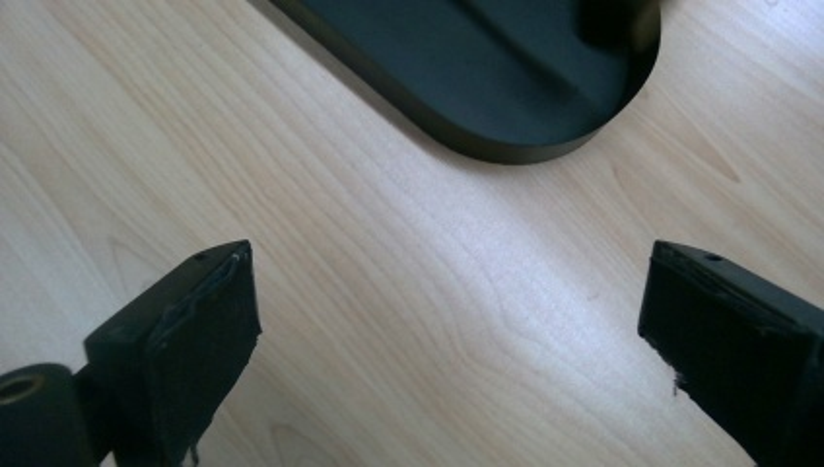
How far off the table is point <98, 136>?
0.0 inches
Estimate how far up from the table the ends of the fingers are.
4.5 inches
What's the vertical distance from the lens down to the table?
8.9 inches
